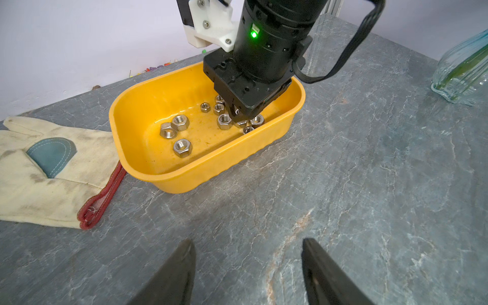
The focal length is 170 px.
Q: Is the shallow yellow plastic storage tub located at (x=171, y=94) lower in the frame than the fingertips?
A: no
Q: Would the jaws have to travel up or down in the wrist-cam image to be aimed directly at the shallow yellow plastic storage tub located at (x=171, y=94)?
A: up
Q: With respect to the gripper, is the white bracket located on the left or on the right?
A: left
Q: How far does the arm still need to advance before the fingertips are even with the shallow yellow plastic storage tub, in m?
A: 0.226
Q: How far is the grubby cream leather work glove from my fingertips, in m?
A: 0.289
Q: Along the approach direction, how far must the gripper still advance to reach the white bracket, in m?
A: 0.119
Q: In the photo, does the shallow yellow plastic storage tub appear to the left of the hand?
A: yes
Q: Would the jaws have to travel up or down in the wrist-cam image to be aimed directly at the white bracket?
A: up
